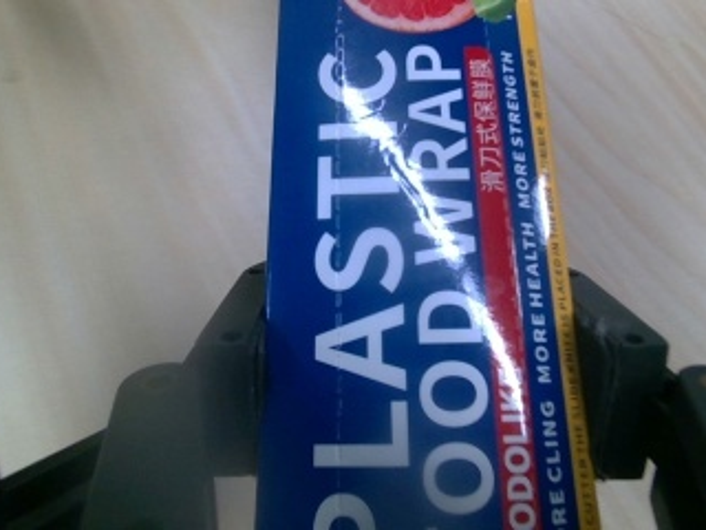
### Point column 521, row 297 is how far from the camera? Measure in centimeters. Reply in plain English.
The camera sees point column 521, row 297 at a depth of 7.1 cm.

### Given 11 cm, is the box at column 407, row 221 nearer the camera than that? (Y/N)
Y

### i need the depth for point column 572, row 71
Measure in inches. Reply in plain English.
Point column 572, row 71 is at a depth of 8.1 in.

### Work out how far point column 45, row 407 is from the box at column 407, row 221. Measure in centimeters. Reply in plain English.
Measured in 3D, the distance from point column 45, row 407 to the box at column 407, row 221 is 14.9 cm.

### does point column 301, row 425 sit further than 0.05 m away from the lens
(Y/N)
Y

